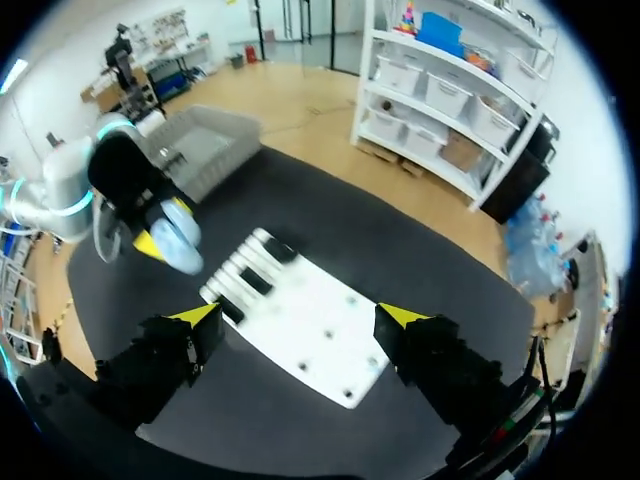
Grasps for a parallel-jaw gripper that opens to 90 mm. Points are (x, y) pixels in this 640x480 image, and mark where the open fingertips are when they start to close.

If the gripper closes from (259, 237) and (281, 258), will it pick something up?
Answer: No

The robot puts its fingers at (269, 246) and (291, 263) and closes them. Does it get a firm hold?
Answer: No

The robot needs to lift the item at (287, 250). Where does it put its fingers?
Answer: [[270, 265], [289, 243]]

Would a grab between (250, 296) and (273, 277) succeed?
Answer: Yes

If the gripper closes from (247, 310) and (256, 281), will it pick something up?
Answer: No

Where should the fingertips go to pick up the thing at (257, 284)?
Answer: [[249, 294], [266, 273]]

